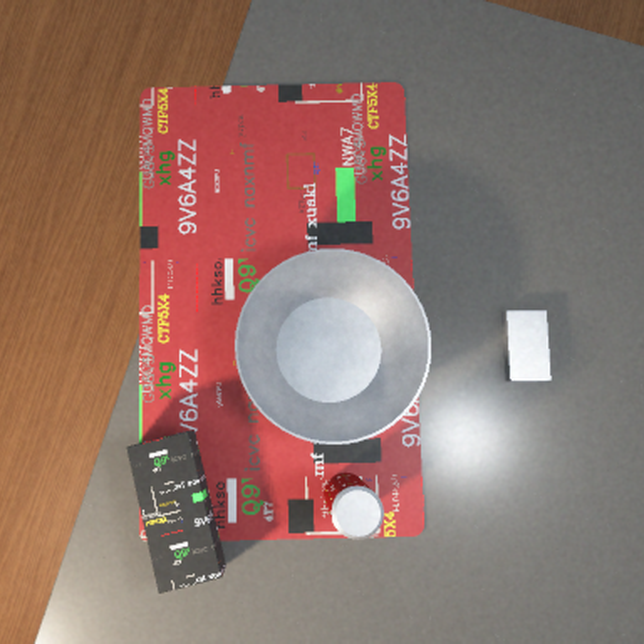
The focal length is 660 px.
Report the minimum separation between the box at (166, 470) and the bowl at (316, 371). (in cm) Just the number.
8.2
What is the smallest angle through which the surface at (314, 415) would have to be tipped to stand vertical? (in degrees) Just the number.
35
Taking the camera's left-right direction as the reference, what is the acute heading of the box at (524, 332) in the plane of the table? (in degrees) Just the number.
89
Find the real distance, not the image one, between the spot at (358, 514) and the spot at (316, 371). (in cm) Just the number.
20.1
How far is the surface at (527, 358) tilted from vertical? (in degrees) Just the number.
90
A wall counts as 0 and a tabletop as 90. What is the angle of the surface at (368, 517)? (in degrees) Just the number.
89
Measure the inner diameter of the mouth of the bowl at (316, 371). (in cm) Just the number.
21.6
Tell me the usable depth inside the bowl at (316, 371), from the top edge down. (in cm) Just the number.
7.1
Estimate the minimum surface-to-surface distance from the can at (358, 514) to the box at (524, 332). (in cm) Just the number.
21.4
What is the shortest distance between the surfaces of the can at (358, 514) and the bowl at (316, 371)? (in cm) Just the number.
3.9
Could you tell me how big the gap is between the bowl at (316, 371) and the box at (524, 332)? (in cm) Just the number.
12.0
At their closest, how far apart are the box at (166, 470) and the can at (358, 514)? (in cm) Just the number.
13.2
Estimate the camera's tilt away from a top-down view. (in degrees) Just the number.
8
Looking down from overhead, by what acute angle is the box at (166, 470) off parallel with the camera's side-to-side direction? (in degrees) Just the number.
76
